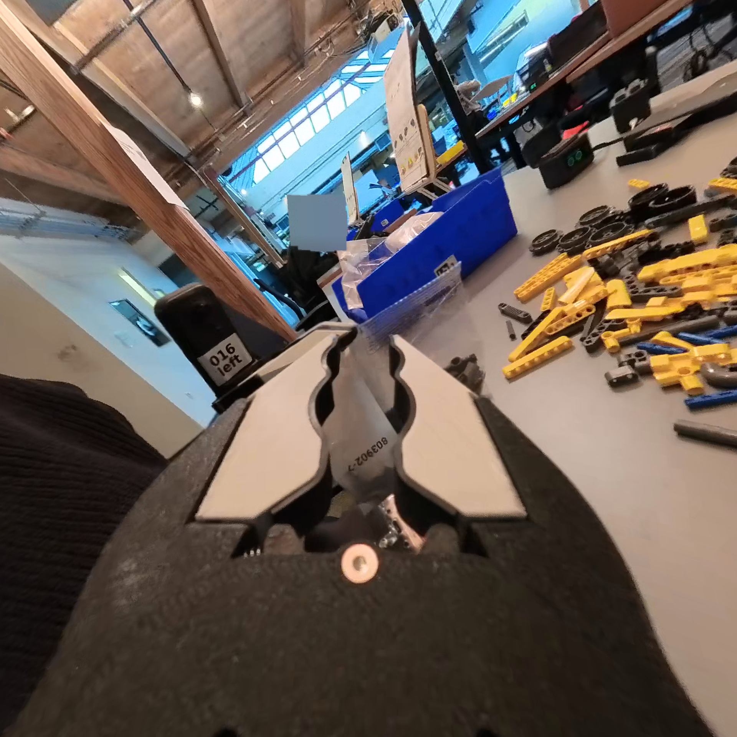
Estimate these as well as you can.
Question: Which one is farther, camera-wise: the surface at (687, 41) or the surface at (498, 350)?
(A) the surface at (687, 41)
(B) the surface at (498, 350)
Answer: A

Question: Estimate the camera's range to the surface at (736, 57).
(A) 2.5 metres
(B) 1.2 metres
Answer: A

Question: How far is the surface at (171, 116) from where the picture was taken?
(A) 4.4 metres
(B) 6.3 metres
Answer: A

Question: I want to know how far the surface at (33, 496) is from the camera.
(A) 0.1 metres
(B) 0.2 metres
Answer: B

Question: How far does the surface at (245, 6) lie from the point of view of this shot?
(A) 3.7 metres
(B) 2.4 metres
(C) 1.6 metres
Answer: A

